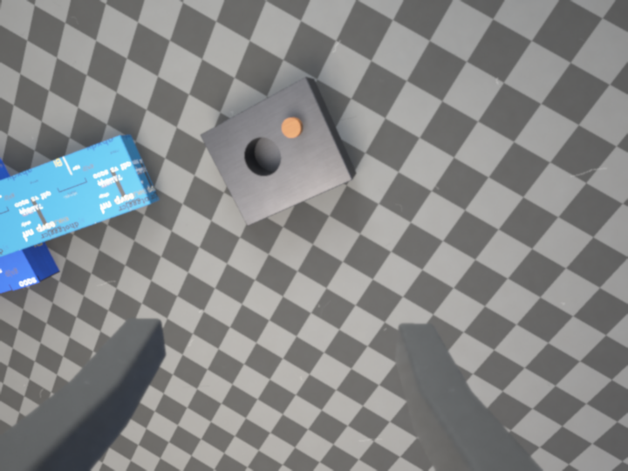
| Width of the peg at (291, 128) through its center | 12 mm |
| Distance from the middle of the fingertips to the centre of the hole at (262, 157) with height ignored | 65 mm |
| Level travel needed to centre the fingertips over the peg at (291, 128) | 61 mm |
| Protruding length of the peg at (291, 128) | 7 mm |
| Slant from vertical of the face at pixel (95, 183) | 80° |
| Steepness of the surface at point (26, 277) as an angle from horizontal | 0° |
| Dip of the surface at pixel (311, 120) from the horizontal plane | 0° |
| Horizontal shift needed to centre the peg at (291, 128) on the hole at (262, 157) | 29 mm |
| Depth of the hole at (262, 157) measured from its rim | 21 mm |
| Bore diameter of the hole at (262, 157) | 25 mm |
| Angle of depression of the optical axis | 68° |
